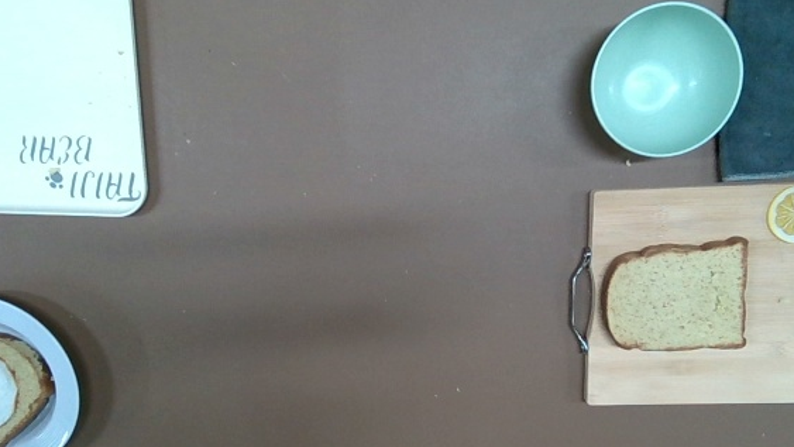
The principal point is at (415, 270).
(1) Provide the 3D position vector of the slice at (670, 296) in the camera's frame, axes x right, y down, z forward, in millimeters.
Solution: [262, 27, 558]
